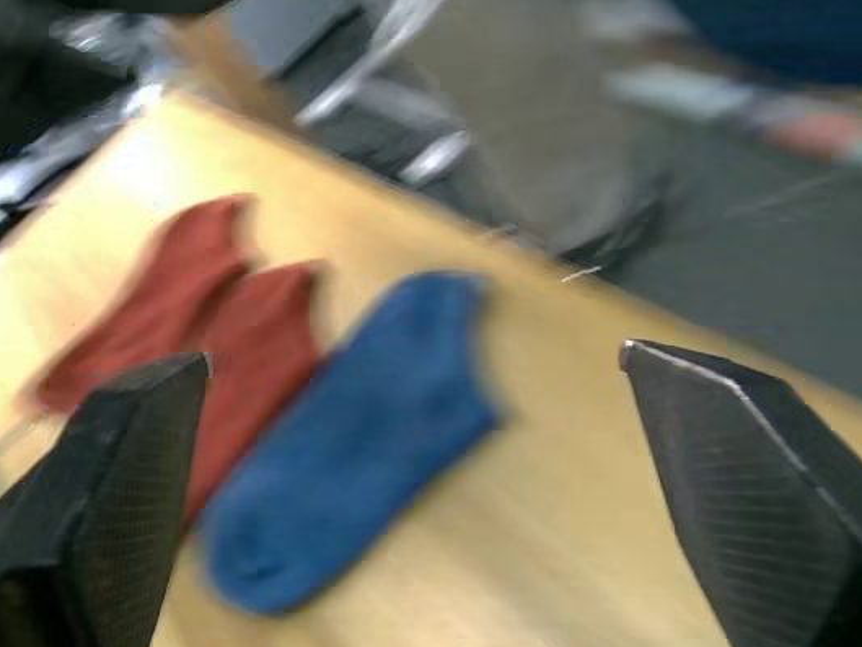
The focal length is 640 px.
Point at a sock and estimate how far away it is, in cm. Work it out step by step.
Pixel: (396, 406)
Endpoints: (217, 584), (470, 330)
Span in the image = sqrt((470 - 217)^2 + (584 - 330)^2) = 359 px
Real span ≈ 15.4 cm
Depth = focal length * real span / span in the image = 640 * 15.4 / 359 = 27.5 cm
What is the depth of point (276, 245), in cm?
38.6
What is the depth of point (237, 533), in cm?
27.5
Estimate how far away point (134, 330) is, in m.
0.392
